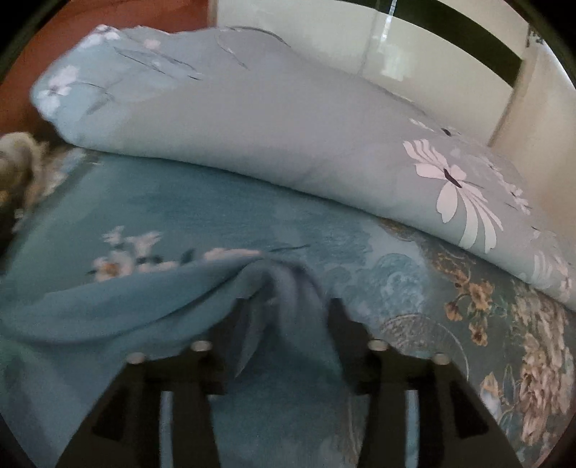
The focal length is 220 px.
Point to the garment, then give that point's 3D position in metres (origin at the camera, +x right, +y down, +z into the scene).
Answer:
(281, 288), at (-0.004, 0.040, 0.207)

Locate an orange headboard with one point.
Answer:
(72,22)

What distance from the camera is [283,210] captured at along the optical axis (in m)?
0.270

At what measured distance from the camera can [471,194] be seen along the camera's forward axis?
0.279 m

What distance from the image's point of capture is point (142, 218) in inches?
9.52

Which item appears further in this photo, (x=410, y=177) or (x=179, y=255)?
(x=410, y=177)

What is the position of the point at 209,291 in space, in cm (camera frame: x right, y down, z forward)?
(-7.4, 4.4, 20.1)

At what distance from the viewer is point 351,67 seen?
1.021 metres

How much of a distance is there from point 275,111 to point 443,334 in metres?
0.405

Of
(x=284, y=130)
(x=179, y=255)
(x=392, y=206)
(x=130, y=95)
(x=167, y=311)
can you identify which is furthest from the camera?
(x=130, y=95)

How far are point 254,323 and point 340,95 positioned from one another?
1.770 feet

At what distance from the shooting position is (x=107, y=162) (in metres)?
0.302

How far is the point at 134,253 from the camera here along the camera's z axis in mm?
212

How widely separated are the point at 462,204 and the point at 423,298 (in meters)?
0.160

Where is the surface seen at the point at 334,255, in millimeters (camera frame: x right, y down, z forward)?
(54, 10, 239)

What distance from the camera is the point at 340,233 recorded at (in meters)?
0.258

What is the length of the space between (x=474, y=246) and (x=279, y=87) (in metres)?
0.499

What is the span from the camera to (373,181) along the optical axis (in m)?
0.254

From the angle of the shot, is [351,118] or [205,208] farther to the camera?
[351,118]
